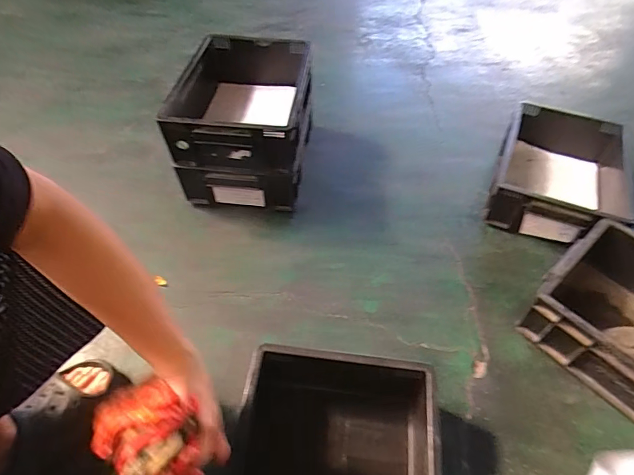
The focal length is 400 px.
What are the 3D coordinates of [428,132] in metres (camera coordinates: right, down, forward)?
(0.294, -0.277, 1.040)

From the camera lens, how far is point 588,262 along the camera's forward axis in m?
0.740

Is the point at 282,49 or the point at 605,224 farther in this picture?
the point at 282,49

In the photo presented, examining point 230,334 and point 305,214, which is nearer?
point 230,334

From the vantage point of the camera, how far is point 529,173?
0.967m

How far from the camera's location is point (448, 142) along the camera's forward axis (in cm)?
102.4

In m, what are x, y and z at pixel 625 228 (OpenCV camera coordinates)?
(0.535, -0.016, 0.678)

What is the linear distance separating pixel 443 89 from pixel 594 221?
0.612 meters

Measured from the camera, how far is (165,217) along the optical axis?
872 millimetres

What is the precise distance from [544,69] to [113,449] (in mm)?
1433

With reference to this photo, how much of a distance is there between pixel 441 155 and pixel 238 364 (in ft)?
2.286

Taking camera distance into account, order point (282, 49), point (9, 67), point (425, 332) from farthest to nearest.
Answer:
point (9, 67) > point (282, 49) > point (425, 332)

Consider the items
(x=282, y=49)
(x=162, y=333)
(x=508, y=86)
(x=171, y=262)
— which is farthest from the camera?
(x=508, y=86)

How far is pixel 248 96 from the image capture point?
0.956 metres

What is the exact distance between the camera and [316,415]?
60.8 cm

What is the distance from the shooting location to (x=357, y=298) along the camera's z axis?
29.16 inches

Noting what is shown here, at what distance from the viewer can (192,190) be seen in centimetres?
84.8

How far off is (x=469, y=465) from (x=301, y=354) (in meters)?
0.278

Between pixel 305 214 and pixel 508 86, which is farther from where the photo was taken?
pixel 508 86

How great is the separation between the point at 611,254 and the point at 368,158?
0.534m

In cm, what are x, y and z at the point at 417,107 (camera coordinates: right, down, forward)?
(28.9, -37.2, 112.4)

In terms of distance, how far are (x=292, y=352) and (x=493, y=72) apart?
110.9 centimetres

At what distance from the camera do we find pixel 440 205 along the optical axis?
0.892 m
